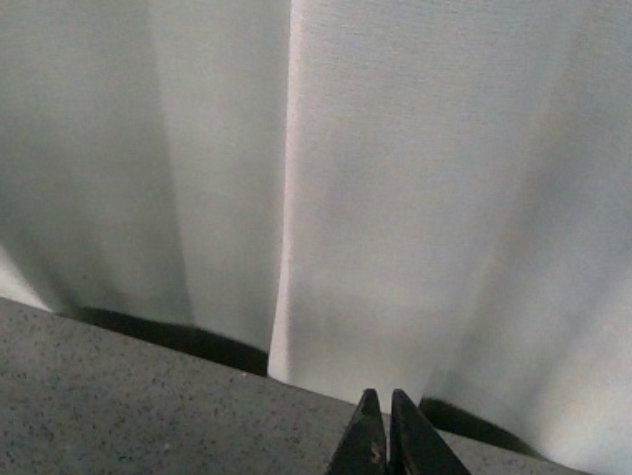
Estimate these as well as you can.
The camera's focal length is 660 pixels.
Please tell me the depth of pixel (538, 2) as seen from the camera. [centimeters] 18.8 cm
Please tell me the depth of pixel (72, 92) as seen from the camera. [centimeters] 31.5 cm
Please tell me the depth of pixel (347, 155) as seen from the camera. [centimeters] 23.1 cm
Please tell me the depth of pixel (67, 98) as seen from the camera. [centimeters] 31.7 cm
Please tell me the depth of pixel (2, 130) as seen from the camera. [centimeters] 32.3 cm
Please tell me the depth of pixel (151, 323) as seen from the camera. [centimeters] 47.1 cm
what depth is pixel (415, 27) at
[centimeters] 19.1 cm
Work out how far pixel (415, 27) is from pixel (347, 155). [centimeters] 5.4 cm
